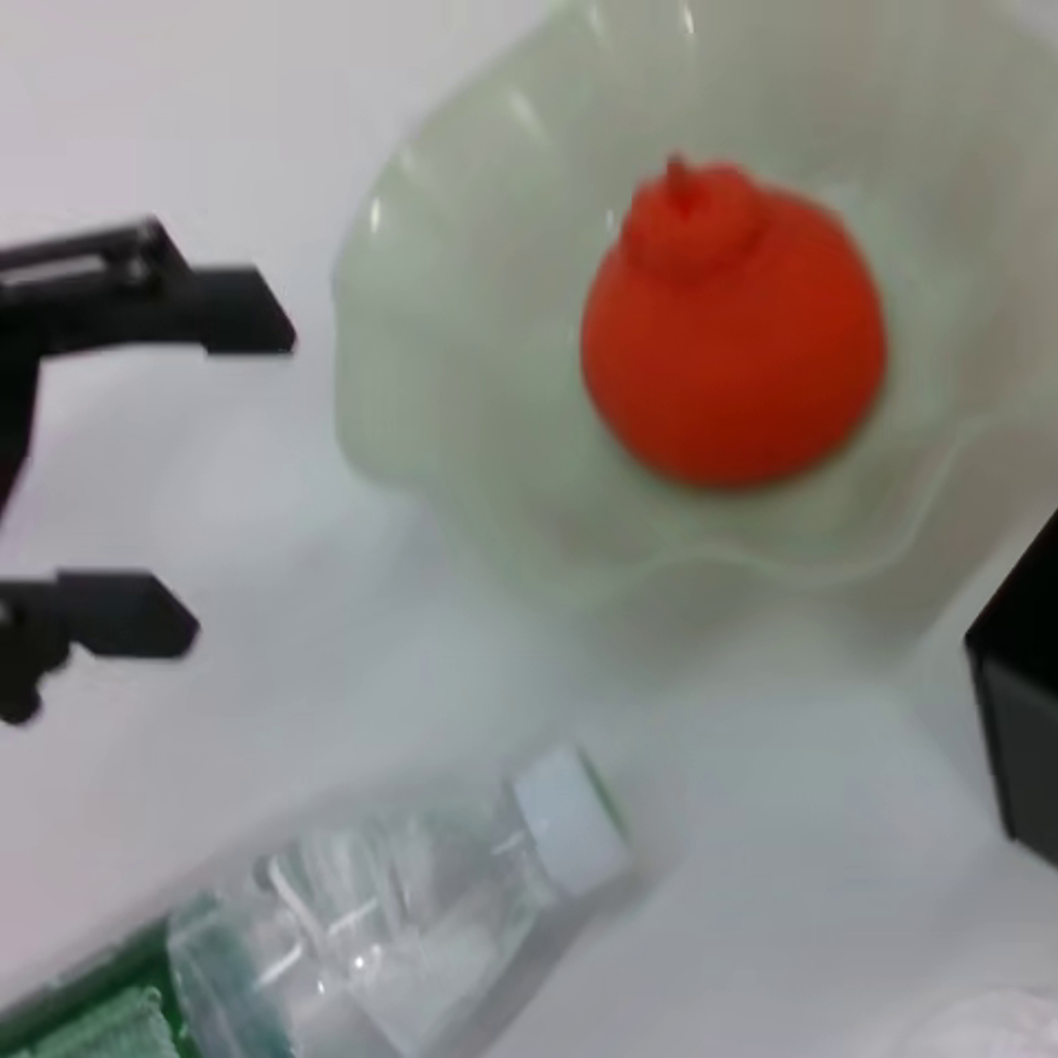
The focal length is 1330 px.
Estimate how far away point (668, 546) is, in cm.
37.9
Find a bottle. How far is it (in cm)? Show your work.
Pixel: (361, 942)
Edges: (182, 1004), (628, 861)
Size in the image = sqrt((628 - 182)**2 + (1004 - 861)**2) = 468 px
Physical size ~ 10.0 cm
Depth = focal length * physical size / size in the image = 1330 * 10.0 / 468 = 28.4 cm
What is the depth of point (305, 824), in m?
0.36
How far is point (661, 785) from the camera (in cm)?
34.6
